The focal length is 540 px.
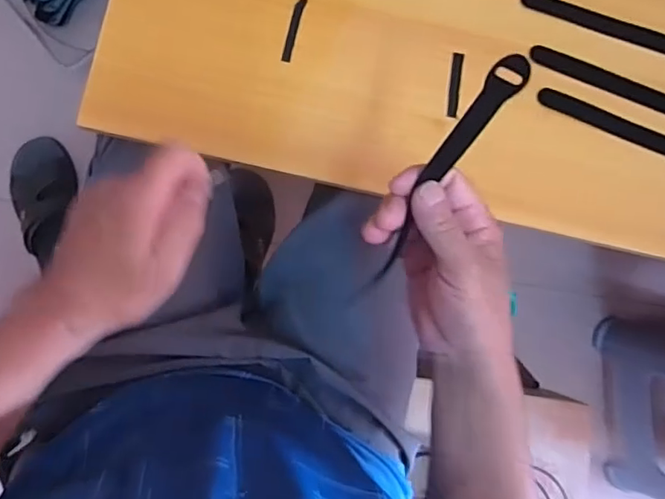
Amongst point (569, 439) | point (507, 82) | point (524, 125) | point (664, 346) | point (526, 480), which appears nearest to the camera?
point (507, 82)

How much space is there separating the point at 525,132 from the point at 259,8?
0.912 feet

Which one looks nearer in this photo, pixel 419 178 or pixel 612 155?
pixel 419 178

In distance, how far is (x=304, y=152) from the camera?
0.468m

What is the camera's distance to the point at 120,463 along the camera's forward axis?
339 mm

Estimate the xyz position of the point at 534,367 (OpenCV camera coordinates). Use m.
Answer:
(0.408, 0.237, 1.173)

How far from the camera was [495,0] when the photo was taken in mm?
502

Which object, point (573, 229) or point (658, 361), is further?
point (658, 361)

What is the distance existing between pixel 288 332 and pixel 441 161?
274 millimetres

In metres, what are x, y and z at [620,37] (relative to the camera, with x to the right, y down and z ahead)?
(0.283, -0.211, 0.543)

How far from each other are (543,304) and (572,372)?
0.135 m

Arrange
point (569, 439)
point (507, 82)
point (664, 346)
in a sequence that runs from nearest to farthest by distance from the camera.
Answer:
point (507, 82) < point (569, 439) < point (664, 346)

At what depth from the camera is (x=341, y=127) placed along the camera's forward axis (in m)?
0.477

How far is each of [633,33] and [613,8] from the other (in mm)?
33

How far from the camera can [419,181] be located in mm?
344

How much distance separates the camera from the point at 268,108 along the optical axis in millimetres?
460

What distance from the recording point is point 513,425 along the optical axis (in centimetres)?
37.2

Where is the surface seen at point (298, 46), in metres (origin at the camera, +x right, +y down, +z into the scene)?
(-0.030, -0.181, 0.465)

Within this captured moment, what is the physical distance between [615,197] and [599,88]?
0.107 m

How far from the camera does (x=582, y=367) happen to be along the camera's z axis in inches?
43.52

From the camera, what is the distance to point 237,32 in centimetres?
45.0

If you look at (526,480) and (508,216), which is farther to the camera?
(508,216)

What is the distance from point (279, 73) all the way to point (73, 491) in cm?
34.4
